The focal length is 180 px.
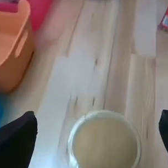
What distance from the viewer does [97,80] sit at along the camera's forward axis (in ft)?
0.975

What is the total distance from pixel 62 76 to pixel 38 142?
0.369ft

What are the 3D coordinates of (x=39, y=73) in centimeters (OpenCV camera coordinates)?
(-7.7, -1.7, 30.6)

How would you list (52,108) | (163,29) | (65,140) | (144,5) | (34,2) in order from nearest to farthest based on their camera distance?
(65,140) < (52,108) < (34,2) < (163,29) < (144,5)

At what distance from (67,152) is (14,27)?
0.238 m

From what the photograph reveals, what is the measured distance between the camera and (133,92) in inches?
11.27

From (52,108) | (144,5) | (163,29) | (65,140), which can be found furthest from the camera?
(144,5)

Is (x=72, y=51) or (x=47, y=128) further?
(x=72, y=51)

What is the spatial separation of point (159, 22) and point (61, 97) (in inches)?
9.88

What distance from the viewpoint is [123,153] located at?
134 millimetres

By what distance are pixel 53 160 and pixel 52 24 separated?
261 mm

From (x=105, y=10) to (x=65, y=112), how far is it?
245 millimetres

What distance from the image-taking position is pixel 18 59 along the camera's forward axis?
0.848ft

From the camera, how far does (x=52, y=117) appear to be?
0.873 ft

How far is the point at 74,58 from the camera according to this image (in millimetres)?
321

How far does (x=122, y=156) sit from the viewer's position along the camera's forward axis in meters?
0.133

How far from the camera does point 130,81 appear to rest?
29.6 centimetres

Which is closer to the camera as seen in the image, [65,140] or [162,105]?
[65,140]

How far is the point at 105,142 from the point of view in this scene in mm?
138

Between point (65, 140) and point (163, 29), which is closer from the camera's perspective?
point (65, 140)

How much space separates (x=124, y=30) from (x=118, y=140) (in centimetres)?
26.8

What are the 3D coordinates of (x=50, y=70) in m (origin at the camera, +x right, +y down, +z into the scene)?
(-0.058, -0.022, 0.308)

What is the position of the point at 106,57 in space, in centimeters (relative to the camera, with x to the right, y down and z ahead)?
(4.1, -4.8, 32.2)
